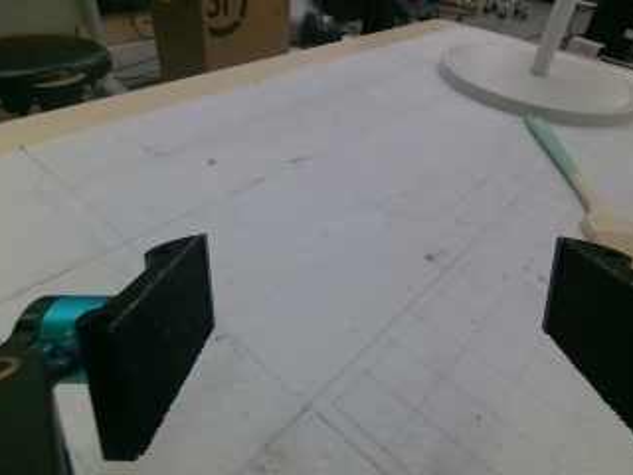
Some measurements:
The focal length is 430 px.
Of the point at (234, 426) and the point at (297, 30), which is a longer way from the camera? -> The point at (297, 30)
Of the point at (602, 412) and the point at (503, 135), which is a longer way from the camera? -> The point at (503, 135)
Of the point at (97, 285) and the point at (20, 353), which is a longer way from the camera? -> The point at (97, 285)
